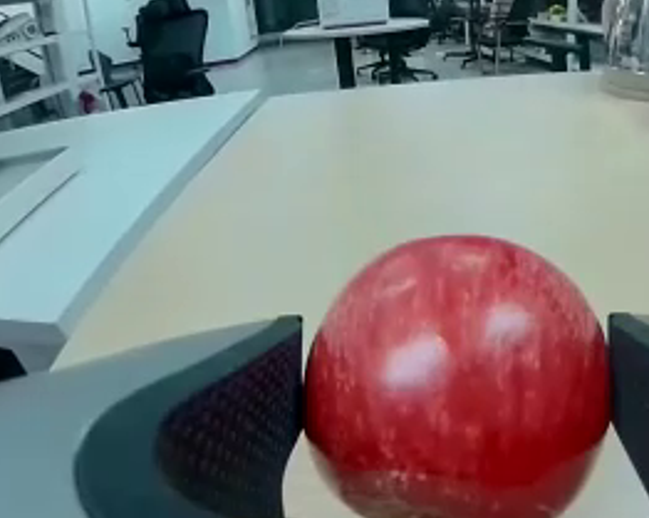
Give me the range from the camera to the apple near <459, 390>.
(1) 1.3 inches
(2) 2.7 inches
2
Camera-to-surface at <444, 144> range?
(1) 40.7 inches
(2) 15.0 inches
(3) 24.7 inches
2
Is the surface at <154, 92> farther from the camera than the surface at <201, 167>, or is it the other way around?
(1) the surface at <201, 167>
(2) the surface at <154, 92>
2
